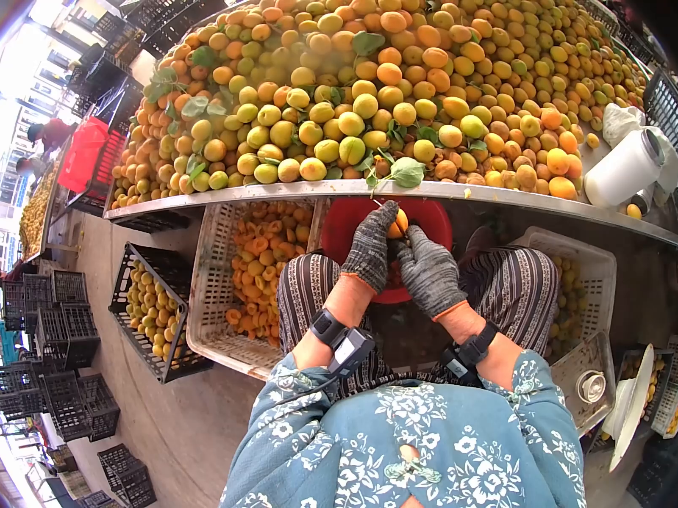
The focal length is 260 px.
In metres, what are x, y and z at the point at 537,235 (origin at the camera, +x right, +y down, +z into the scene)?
(0.485, -0.053, 0.500)

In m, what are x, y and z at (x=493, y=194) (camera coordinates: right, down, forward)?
(0.247, -0.099, 0.358)

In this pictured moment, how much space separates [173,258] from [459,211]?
1.19m

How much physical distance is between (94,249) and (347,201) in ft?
6.30

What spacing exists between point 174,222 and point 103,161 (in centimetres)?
46.5

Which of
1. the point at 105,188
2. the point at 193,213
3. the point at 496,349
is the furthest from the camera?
the point at 193,213

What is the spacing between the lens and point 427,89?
39.9cm

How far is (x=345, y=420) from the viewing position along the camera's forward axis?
10.67 inches

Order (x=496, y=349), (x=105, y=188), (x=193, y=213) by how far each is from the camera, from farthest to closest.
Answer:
(x=193, y=213)
(x=105, y=188)
(x=496, y=349)

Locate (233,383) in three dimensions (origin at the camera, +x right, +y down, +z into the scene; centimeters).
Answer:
(-41.6, 51.0, 87.9)

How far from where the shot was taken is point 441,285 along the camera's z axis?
322mm

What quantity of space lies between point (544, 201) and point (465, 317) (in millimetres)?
268

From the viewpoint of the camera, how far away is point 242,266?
30.83 inches

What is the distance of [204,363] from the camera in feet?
2.83

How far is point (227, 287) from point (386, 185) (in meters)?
0.65

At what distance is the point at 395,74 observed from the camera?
1.254ft

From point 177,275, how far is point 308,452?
938 millimetres

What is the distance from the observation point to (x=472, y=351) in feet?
0.97

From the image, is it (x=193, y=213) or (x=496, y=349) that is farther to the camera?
(x=193, y=213)

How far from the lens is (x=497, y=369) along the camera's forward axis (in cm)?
27.5

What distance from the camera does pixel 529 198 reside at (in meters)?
0.35
